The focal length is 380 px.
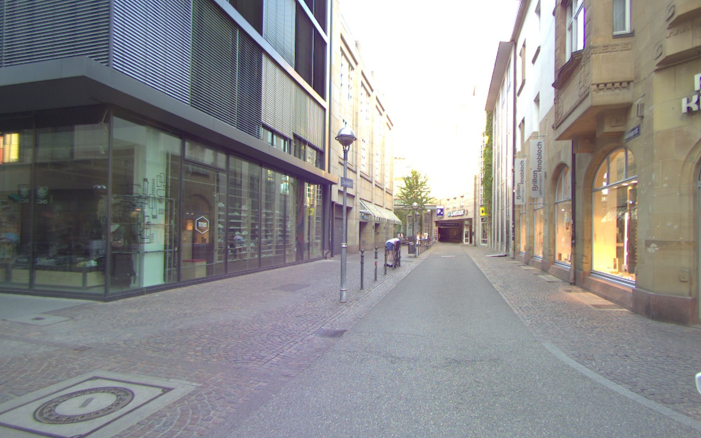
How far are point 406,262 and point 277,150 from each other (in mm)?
8415

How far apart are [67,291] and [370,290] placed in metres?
6.70

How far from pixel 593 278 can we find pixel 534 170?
6385 millimetres

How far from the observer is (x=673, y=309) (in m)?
6.32

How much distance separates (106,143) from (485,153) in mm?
32591

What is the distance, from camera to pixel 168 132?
9.76m

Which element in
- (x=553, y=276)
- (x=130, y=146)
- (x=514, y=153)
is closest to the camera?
(x=130, y=146)

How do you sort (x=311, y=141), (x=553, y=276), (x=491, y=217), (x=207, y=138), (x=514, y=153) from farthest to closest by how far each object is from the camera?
(x=491, y=217)
(x=514, y=153)
(x=311, y=141)
(x=553, y=276)
(x=207, y=138)

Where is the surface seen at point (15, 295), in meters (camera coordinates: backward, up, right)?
(-7.53, -1.48, -6.73)

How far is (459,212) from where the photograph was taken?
160 ft

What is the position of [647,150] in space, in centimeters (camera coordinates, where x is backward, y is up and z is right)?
(-673, 115, 518)

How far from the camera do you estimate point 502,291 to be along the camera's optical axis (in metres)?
9.43

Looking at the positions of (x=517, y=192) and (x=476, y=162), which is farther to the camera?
(x=476, y=162)

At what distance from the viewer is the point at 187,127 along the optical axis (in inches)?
376

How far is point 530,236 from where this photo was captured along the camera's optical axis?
1784cm

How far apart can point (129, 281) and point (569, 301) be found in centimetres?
986

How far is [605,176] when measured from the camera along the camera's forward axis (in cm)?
1026

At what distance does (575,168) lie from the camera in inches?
420

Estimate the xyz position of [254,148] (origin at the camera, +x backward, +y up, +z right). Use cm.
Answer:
(-1209, 217, -305)

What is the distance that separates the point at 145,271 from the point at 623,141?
10.8 metres

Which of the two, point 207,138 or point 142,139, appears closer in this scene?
point 142,139

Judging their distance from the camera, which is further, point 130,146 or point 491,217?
point 491,217

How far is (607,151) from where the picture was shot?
30.3 feet
